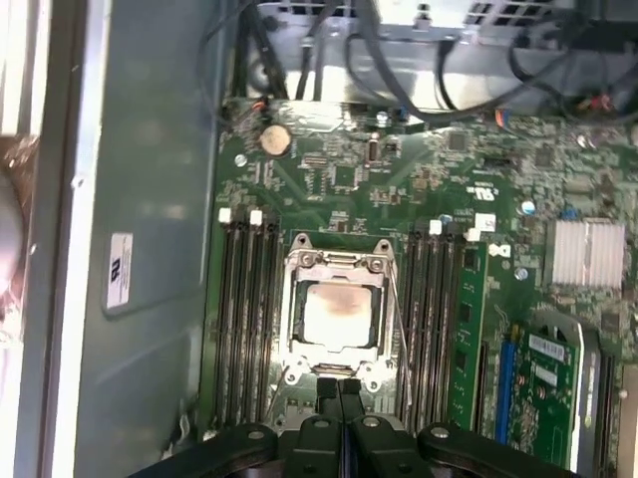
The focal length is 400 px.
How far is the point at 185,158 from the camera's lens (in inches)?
8.95

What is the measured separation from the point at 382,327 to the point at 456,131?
14.1cm

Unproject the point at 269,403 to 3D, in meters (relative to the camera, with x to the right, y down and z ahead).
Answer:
(-0.032, 0.110, 0.270)

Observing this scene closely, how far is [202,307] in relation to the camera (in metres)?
0.271

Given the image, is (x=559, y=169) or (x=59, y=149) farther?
(x=559, y=169)

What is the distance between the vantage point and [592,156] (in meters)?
0.263

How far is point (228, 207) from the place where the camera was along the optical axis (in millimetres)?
273

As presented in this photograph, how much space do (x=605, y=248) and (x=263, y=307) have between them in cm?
22.7

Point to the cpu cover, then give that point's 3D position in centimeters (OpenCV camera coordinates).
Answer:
(334,265), at (1.2, 1.5, 26.4)

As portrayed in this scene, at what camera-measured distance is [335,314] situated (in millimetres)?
261

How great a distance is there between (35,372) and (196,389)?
0.525 ft

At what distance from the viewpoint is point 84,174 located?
0.124 m

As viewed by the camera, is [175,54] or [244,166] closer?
[175,54]

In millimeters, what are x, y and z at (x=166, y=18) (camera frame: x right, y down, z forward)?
(-72, -108, 188)

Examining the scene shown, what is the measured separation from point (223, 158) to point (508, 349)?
9.01 inches

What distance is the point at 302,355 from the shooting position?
0.873 ft

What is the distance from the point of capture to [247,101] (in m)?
0.273
